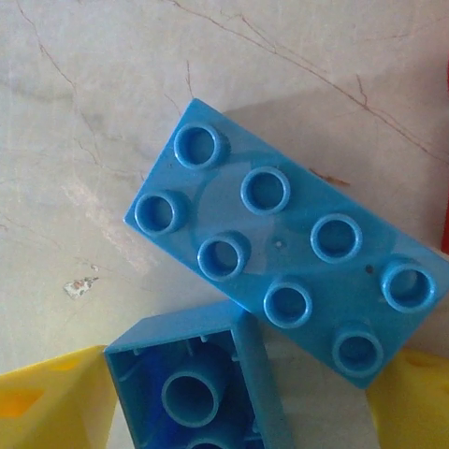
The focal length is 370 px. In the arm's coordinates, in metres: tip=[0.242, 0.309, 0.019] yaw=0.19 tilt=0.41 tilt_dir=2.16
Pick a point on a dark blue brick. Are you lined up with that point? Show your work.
Dark blue brick: pixel (193, 383)
Where the gripper would land: (240, 364)
Offset right in the image ≈ -0.009 m
Offset up in the image ≈ 0.000 m
Image right, in the arm's axes = (cos(yaw), sin(yaw)) = (cos(0.19), sin(0.19)) = (0.982, 0.189)
Image up, in the arm's axes = (-sin(yaw), cos(yaw)) = (-0.189, 0.982)
Move = offset right · image right + offset up · image up = -0.009 · (0.982, 0.189) + 0.000 · (-0.189, 0.982) = (-0.009, -0.002) m
New position = tip + move = (0.242, 0.309) + (-0.009, -0.002) = (0.233, 0.307) m
Length of the move = √((-0.009)² + (-0.002)²) = 0.009 m
Lined up (within 0.02 m)? 0.009 < 0.02, so yes
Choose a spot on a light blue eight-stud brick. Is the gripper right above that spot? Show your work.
Light blue eight-stud brick: pixel (290, 295)
Where the gripper would land: (240, 364)
Offset right in the image ≈ 0.013 m
Offset up in the image ≈ 0.024 m
Image right, in the arm's axes = (cos(yaw), sin(yaw)) = (cos(0.19), sin(0.19)) = (0.982, 0.189)
Image up, in the arm's axes = (-sin(yaw), cos(yaw)) = (-0.189, 0.982)
Move = offset right · image right + offset up · image up = 0.013 · (0.982, 0.189) + 0.024 · (-0.189, 0.982) = (0.008, 0.026) m
New position = tip + move = (0.242, 0.309) + (0.008, 0.026) = (0.250, 0.335) m
Length of the move = √(0.008² + 0.026²) = 0.027 m
Lined up (within 0.02 m)? 0.027 ≥ 0.02, so no
